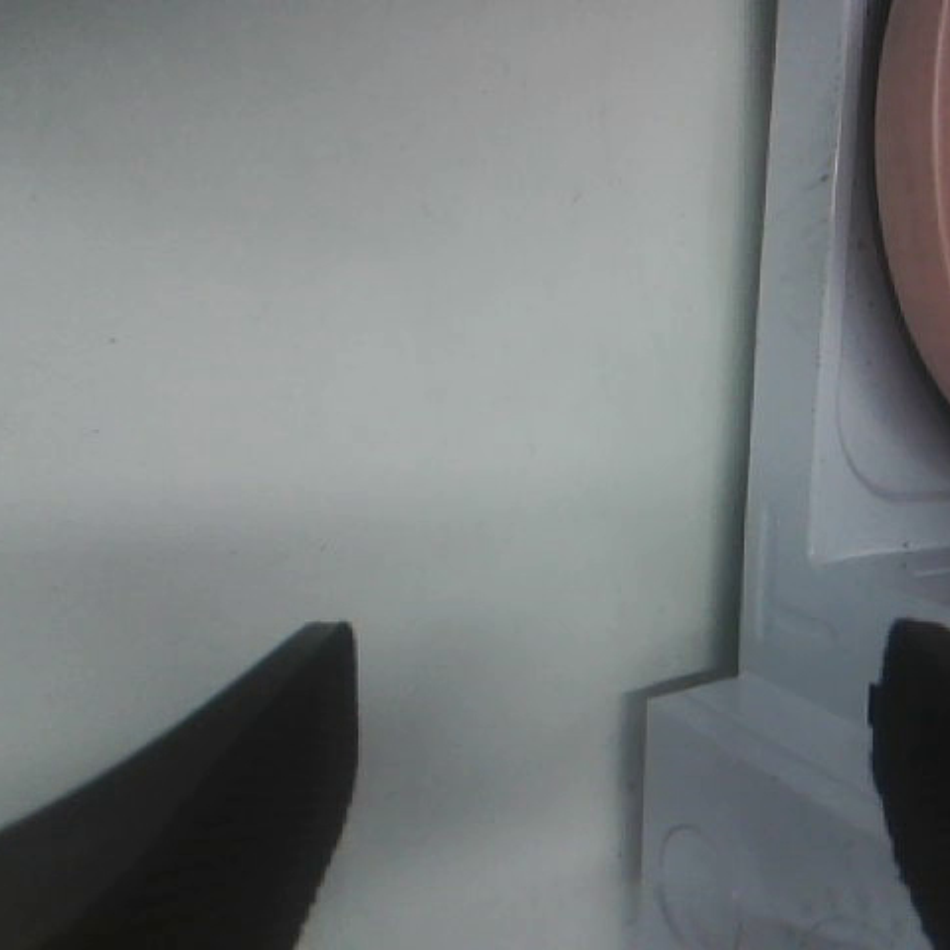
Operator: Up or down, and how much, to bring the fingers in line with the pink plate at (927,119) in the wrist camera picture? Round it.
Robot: Up by 6 centimeters
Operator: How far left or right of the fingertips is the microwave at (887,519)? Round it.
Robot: Right by 8 centimeters
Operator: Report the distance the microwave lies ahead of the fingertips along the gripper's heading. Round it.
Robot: 16 centimeters
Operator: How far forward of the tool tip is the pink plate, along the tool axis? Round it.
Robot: 14 centimeters
